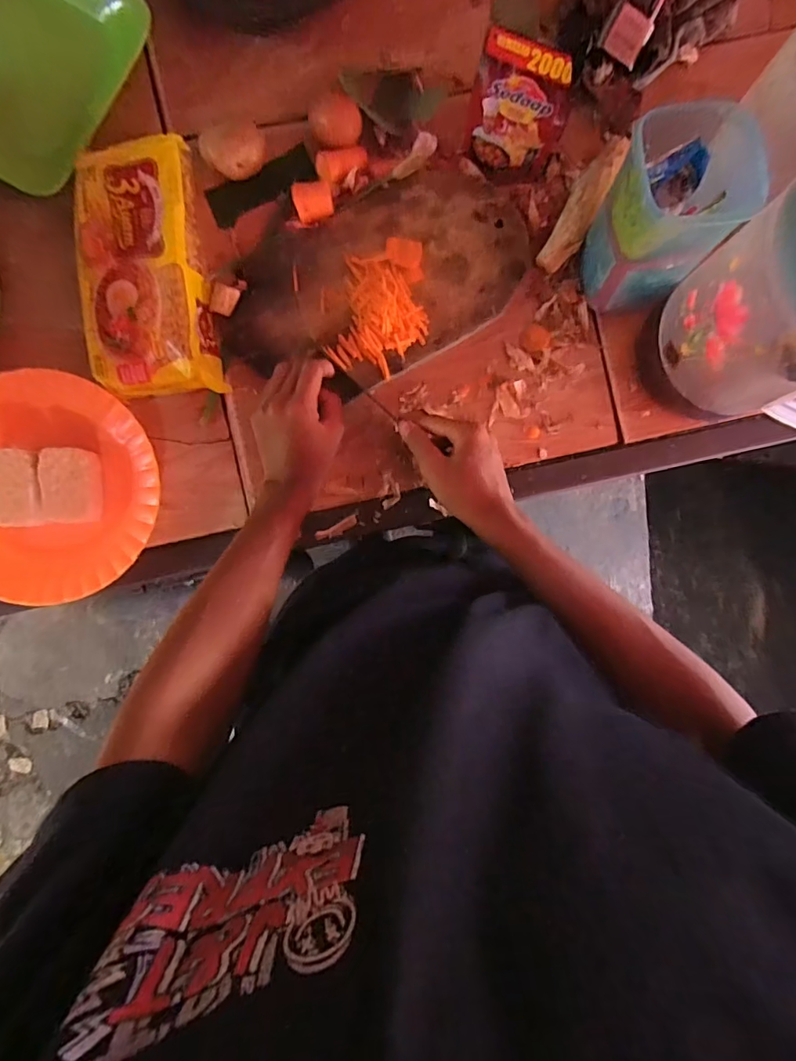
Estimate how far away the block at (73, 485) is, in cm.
48.6
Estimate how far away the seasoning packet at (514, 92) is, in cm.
48.8
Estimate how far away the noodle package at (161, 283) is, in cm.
49.0
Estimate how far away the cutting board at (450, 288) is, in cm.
51.3
